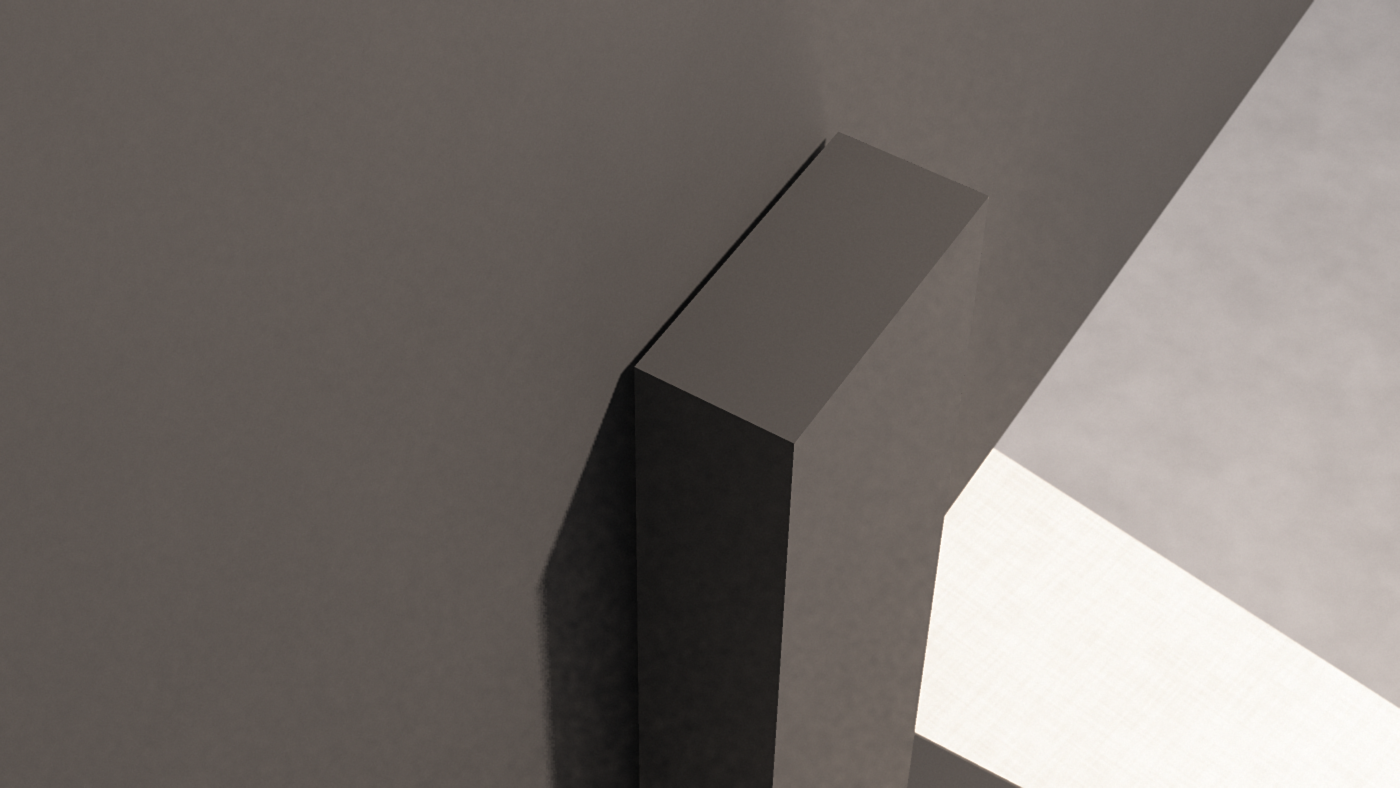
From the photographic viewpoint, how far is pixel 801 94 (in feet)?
1.150

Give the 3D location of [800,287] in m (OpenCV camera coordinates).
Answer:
(0.014, -0.015, 0.345)

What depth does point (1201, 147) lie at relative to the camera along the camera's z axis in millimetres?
593

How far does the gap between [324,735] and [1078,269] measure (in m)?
0.276

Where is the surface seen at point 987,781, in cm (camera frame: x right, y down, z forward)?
(7.0, 9.5, 60.8)

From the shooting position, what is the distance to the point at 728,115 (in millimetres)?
331

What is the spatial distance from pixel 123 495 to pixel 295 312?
2.7 centimetres

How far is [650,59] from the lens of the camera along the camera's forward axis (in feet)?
0.990

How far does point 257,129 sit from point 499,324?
68 mm

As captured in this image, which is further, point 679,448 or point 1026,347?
point 1026,347

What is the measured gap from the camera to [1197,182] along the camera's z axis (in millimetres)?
2089

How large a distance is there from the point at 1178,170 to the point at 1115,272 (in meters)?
0.032

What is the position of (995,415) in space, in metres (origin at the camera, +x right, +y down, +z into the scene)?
(0.063, 0.005, 0.526)

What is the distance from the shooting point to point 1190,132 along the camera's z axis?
57.6cm

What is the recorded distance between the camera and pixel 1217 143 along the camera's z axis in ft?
6.959

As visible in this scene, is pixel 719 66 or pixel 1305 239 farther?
pixel 1305 239

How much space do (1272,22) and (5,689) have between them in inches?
17.23

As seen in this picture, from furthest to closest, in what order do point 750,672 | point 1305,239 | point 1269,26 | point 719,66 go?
point 1305,239, point 1269,26, point 750,672, point 719,66

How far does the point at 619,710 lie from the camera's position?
39.3 centimetres

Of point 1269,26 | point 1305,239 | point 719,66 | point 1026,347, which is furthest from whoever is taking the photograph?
point 1305,239

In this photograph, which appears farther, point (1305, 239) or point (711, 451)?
point (1305, 239)

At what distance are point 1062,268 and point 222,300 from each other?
31.0cm

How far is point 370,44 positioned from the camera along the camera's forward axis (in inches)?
9.60
